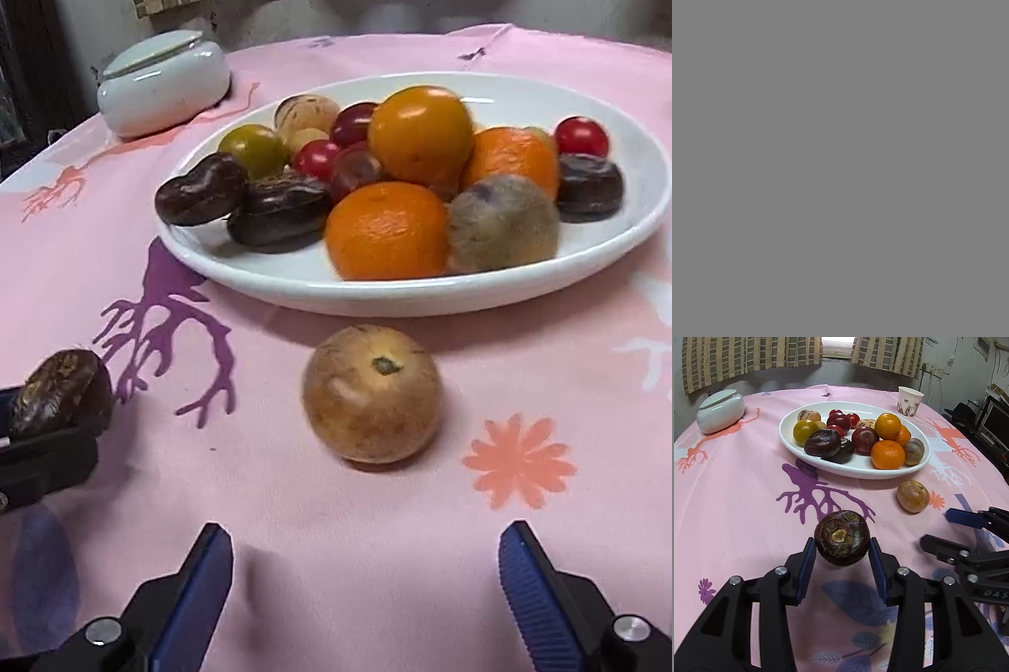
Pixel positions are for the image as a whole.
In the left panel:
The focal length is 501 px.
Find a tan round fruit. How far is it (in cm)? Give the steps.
Location: (374, 394)
Edge pixels: (300, 395), (444, 395)
Apparent size = 444 − 300 = 144 px
True size ≈ 4.0 cm
Distance = focal length × true size / apparent size = 501 × 4.0 / 144 = 13.9 cm
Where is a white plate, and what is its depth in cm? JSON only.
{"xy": [628, 232], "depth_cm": 14.6}
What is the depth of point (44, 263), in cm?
26.9
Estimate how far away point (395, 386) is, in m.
0.134
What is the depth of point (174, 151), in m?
0.332
